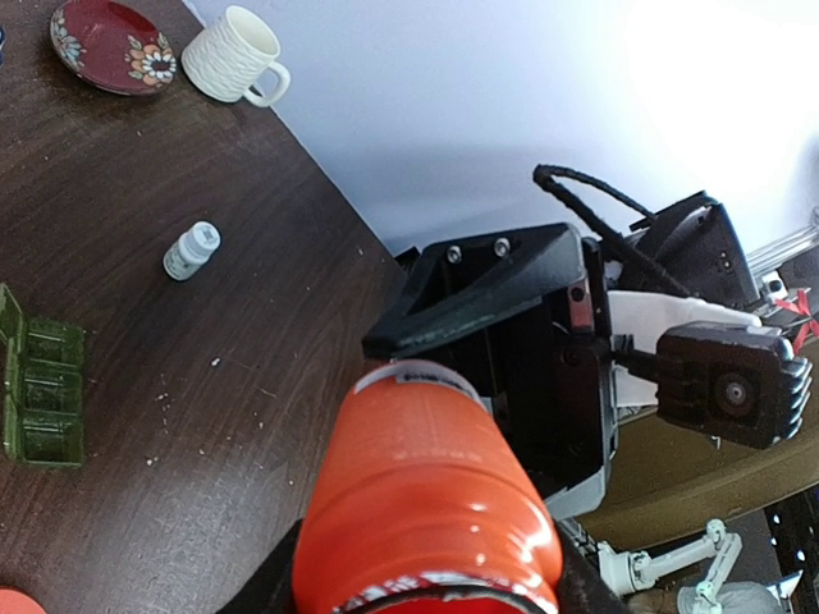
How far forward until the jaws are level with the small white bottle at (192, 250) (cm)? Tell me briefly.
Answer: 22.7 centimeters from the fingertips.
What's the spacing between the jaw tips and the orange bottle at (428, 521) (cm)? Tell me briefly.
Answer: Around 3.8 centimeters, I'd say.
Sideways move to line up with the small white bottle at (192, 250), please. Use cm. Tell me briefly.
Answer: My estimate is 17.8 centimeters left.
